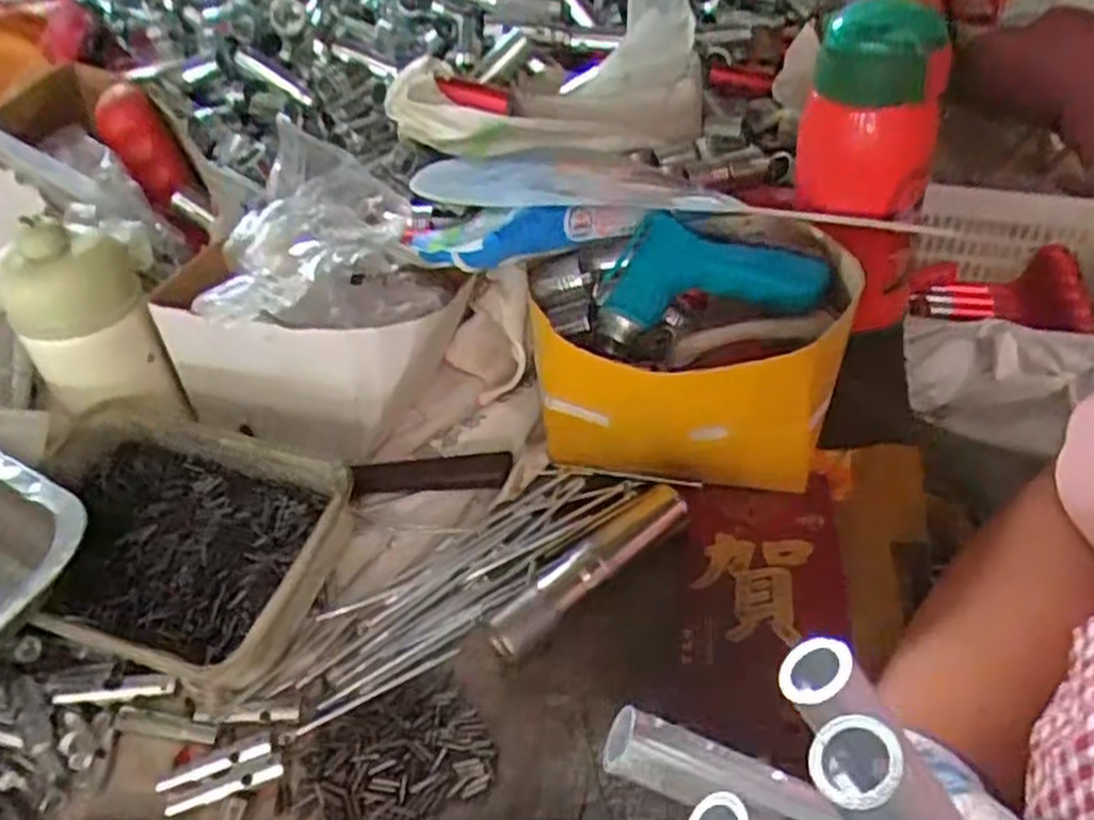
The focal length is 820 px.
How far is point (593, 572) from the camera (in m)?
0.412
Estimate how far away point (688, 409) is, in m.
0.421
